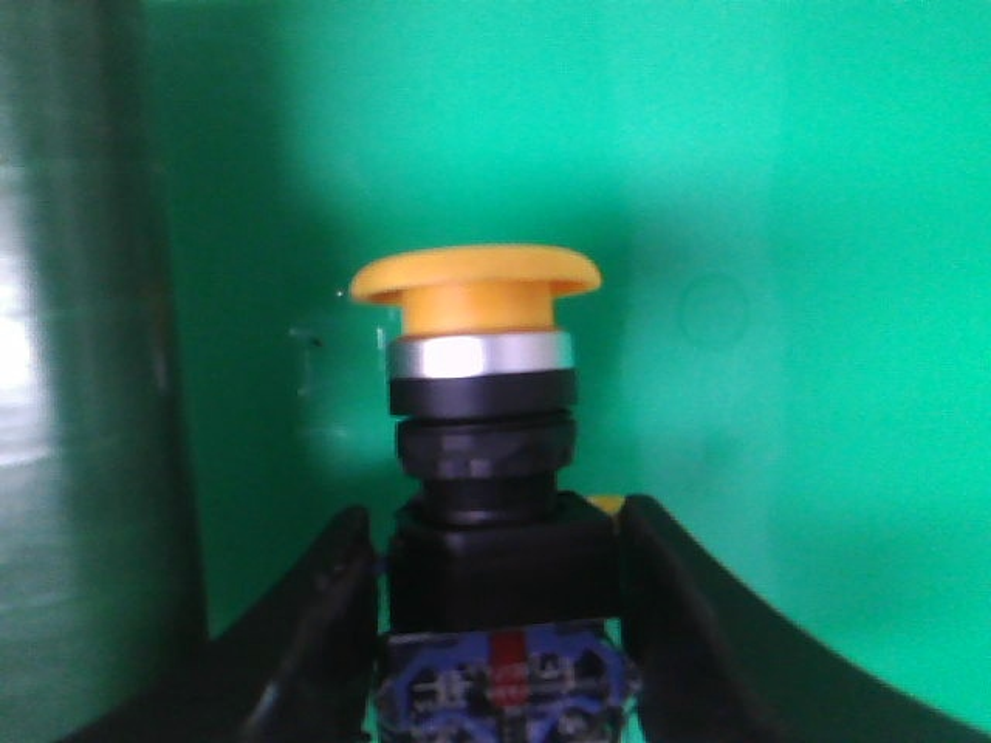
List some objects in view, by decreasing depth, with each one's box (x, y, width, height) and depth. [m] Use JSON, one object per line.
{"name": "small yellow object", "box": [350, 245, 251, 91], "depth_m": 0.101}
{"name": "dark metal cylinder", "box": [0, 0, 203, 743], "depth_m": 0.085}

